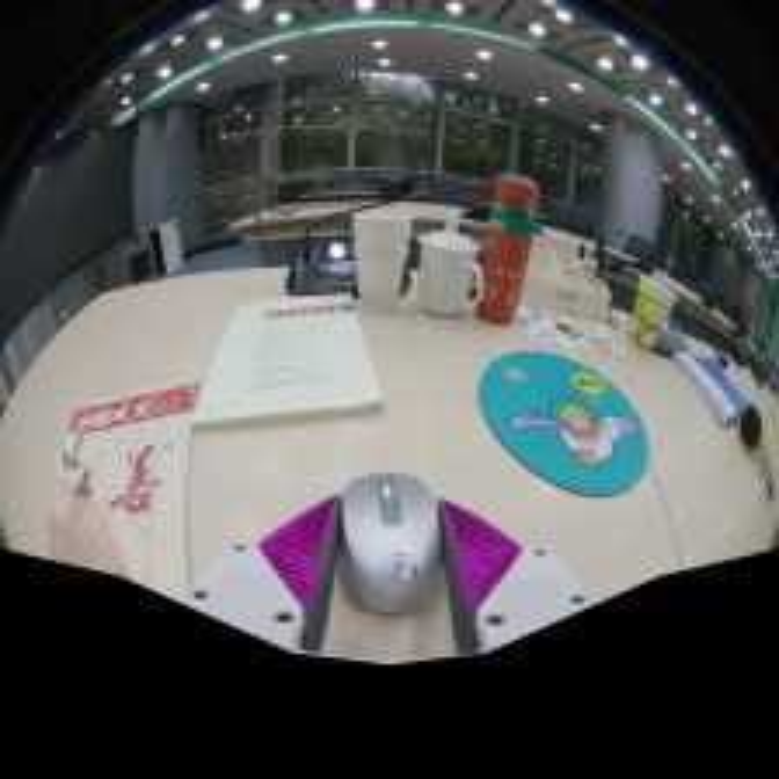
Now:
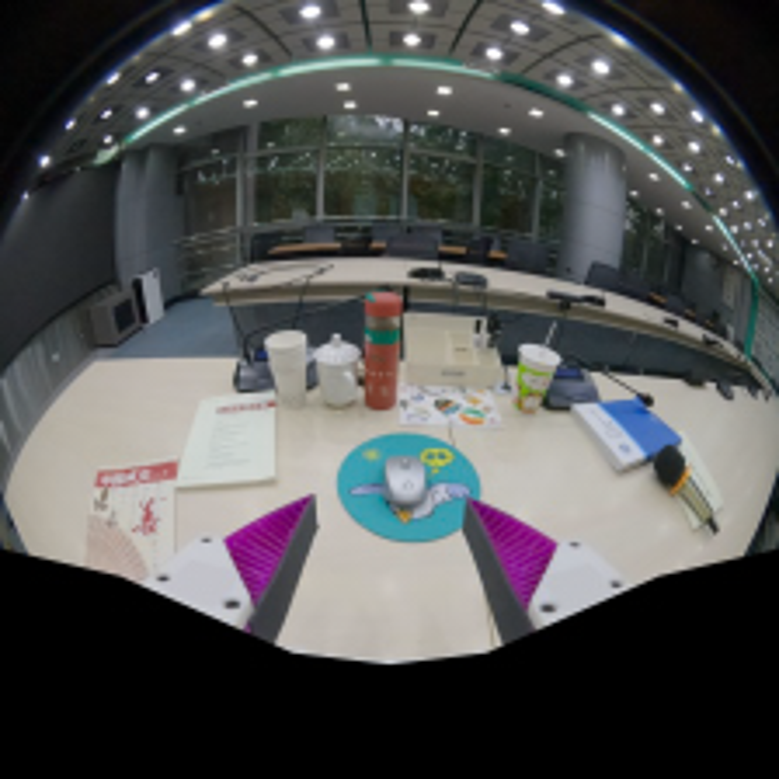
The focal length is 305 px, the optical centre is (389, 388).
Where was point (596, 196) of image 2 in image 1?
[634, 172]
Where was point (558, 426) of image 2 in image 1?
[668, 370]
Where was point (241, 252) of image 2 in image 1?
[267, 200]
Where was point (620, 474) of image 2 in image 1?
[722, 428]
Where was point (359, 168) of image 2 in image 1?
[389, 127]
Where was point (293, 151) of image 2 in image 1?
[324, 104]
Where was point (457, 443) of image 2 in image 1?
[599, 371]
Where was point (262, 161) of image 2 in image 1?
[289, 116]
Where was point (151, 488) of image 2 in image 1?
[149, 429]
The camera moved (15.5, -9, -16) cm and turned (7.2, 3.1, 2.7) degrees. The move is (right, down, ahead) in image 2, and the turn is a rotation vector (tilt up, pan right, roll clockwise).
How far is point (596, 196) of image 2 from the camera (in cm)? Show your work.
Match in image 1: (634, 172)
Lens distortion: too large to triangulate
Depth by eye ~ 266.6 cm
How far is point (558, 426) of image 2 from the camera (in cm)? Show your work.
Match in image 1: (668, 370)
Lens distortion: too large to triangulate
Depth by eye ~ 58.1 cm
